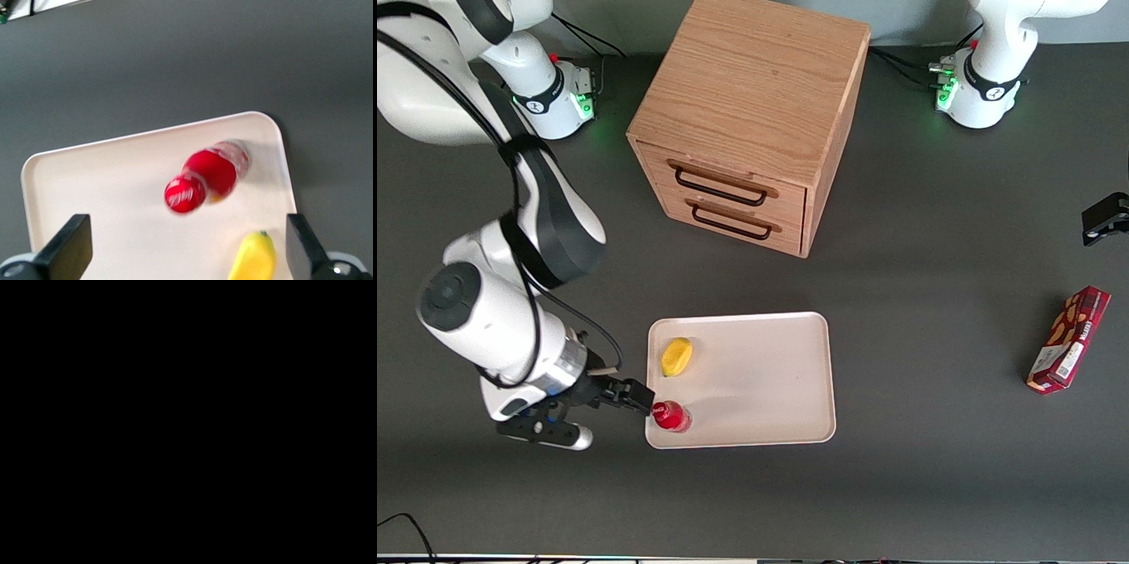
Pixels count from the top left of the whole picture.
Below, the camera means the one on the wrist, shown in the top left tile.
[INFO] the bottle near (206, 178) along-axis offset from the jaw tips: 14 centimetres
